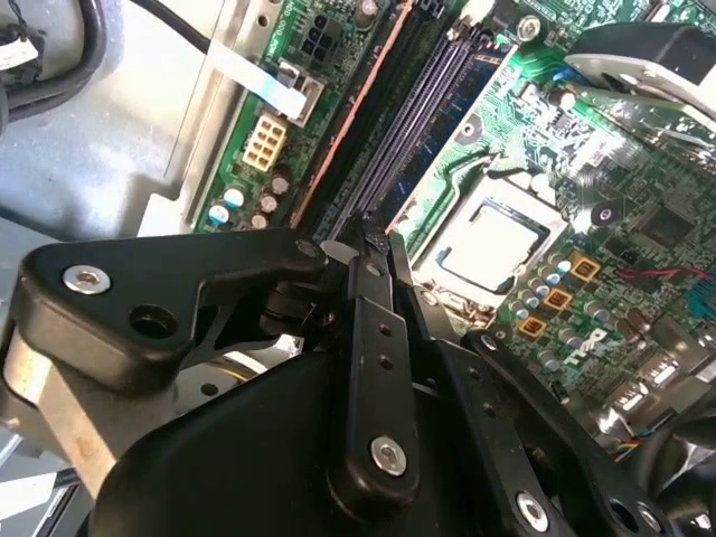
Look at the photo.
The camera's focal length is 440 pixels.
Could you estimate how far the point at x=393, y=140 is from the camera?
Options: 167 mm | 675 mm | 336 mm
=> 167 mm
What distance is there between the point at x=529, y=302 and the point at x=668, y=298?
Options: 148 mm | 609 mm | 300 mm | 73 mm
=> 73 mm
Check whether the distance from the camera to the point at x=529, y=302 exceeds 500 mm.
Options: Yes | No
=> No
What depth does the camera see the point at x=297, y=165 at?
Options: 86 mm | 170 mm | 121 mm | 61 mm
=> 170 mm
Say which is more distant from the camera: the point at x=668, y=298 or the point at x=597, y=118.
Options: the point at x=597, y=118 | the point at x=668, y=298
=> the point at x=668, y=298
